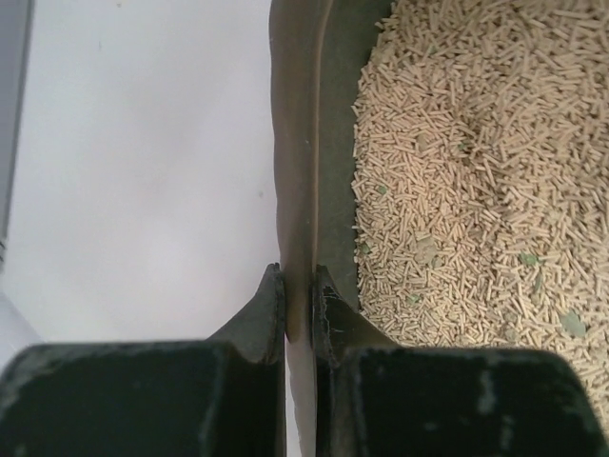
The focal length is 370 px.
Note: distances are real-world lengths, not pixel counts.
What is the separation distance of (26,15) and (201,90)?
7.76 inches

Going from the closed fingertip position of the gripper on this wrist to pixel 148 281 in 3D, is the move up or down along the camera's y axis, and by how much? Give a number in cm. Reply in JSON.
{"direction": "down", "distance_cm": 2.9}

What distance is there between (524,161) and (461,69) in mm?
44

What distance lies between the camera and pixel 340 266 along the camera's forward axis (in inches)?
6.70

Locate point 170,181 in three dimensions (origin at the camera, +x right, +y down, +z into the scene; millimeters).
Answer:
(-103, -36, 278)

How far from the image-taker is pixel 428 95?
0.502ft

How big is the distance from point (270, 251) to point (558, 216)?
16.6cm

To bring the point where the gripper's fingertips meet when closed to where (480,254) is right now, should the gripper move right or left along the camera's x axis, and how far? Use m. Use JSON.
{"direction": "right", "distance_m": 0.075}

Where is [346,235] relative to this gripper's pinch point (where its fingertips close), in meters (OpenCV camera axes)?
(0.020, -0.016, 0.021)

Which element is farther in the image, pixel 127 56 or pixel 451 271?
pixel 127 56

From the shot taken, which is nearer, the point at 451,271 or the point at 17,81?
the point at 451,271

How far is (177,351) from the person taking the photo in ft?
0.112

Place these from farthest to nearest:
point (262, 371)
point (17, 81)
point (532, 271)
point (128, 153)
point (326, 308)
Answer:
point (17, 81)
point (128, 153)
point (532, 271)
point (326, 308)
point (262, 371)

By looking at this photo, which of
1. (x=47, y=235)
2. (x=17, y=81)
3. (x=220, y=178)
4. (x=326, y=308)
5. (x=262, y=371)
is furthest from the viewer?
(x=47, y=235)

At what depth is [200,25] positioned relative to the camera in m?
0.225

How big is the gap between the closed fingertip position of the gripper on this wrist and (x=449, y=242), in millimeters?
67

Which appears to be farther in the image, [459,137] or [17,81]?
[17,81]

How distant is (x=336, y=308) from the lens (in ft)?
0.323

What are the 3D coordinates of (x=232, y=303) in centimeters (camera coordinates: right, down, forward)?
(-5.8, 5.7, 28.7)

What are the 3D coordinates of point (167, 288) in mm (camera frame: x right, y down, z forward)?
(-123, 52, 325)

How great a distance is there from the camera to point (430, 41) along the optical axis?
0.496 feet

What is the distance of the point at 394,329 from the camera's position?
0.185m

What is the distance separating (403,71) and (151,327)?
1.068 ft

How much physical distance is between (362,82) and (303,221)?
0.076m

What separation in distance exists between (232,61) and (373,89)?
0.104 metres

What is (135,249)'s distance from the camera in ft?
1.084

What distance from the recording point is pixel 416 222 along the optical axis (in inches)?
6.51
